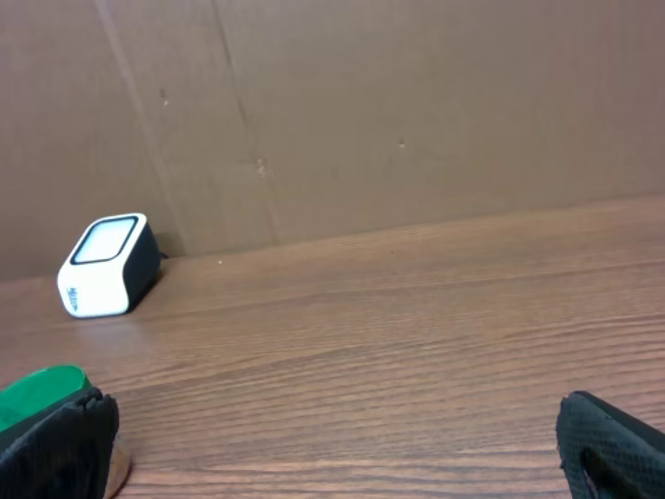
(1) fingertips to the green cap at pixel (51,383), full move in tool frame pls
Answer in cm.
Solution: Left: 20 cm, down: 14 cm, forward: 16 cm
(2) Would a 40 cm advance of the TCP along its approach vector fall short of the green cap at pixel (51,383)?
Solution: No
